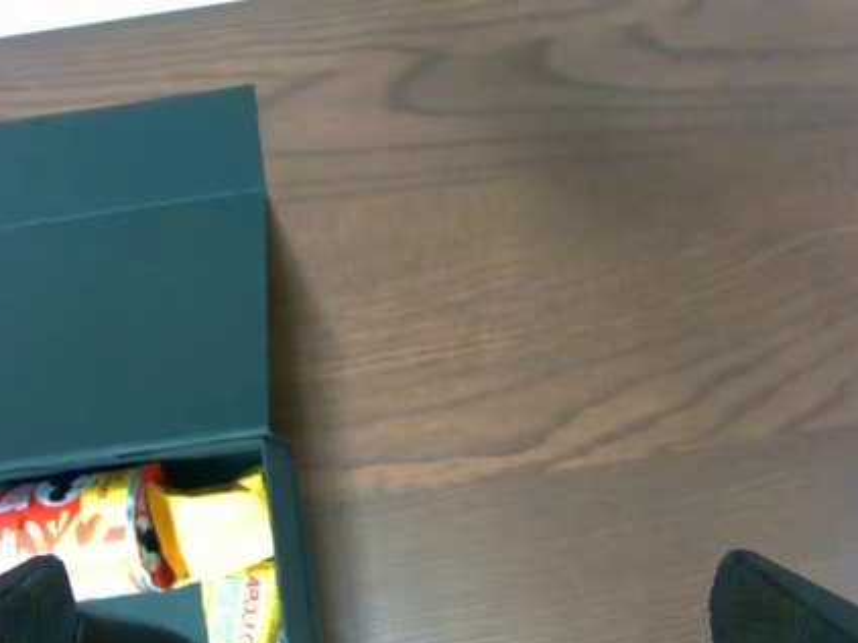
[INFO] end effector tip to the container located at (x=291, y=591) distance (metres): 0.265
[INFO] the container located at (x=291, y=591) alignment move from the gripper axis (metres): 0.048 left / 0.179 down
